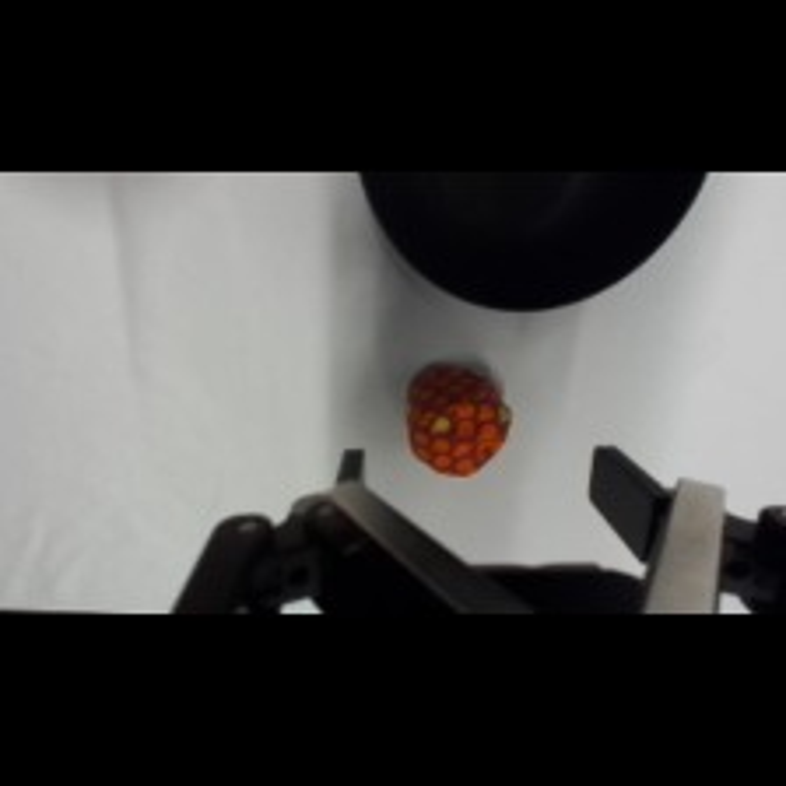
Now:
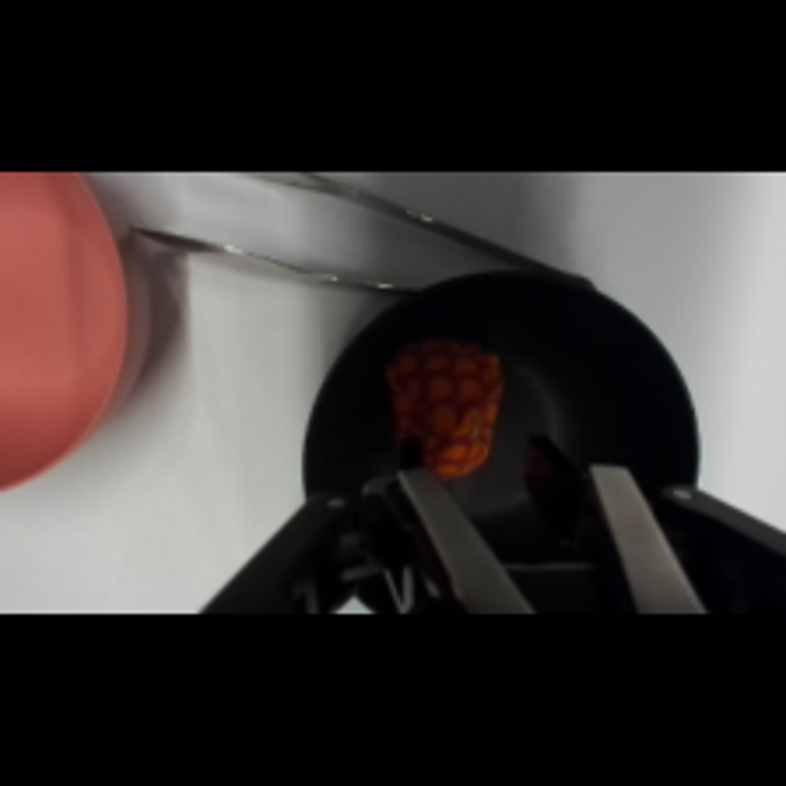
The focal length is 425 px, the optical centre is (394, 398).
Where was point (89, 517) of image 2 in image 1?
[142, 217]
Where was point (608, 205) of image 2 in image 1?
out of view
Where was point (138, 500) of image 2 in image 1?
[187, 201]
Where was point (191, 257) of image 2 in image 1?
out of view
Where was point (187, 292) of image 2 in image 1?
out of view
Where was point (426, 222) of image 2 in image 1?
out of view
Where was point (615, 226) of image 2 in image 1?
out of view
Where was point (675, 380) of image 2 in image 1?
out of view
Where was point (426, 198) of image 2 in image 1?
out of view
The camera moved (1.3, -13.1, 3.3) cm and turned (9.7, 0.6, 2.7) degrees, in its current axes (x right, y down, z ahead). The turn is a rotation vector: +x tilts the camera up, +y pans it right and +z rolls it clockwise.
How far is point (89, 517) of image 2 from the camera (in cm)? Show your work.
In image 1: (142, 217)
Lens distortion: small
Corrected for the turn = (142, 217) rotated by (-9.7, -0.6, -2.7) degrees = (143, 307)
Disparity in y = 307 - 517 = -210 px
Pixels from centre = 307 - 398 = -91 px
Depth = (focal length * move down - pixels from centre * move ahead) / disparity = (425 * (-13.1) - (-91) * 3.3) / (-210) = (-5567.5 - (-300.3)) / (-210) = -5267.2 / (-210) = 25.1 cm
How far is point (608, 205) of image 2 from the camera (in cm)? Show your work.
In image 1: out of view, so can't triangulate
Depth: about 23.0 cm
